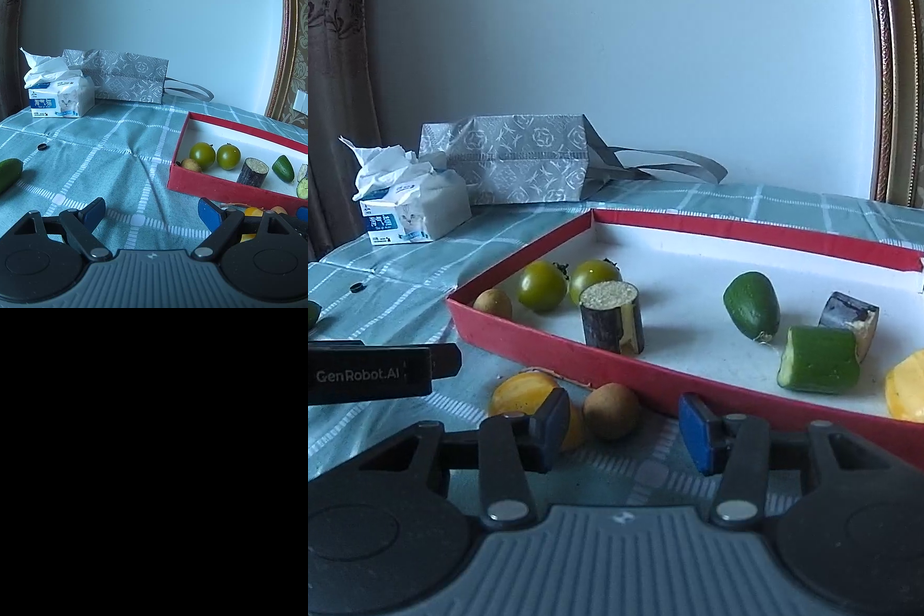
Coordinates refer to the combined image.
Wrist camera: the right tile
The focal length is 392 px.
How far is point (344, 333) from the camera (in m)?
0.274
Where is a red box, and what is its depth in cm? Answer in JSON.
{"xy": [721, 390], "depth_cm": 15.2}
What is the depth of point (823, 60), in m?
0.508
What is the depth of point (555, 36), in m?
0.662
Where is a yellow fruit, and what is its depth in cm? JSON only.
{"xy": [524, 397], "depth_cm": 17.0}
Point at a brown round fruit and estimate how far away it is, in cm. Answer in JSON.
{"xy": [611, 410], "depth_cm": 16.6}
